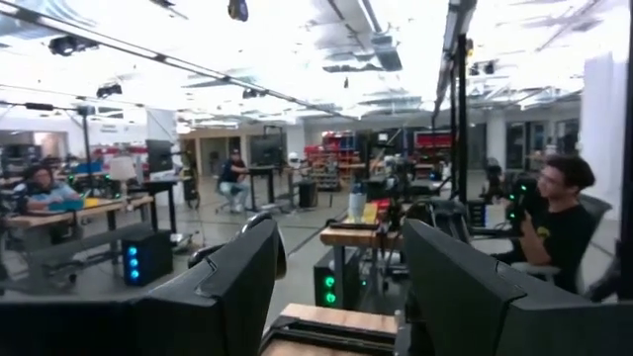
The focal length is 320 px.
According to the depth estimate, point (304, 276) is 342 centimeters from the camera.
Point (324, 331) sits 83 centimeters from the camera.
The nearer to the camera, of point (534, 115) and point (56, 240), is point (56, 240).
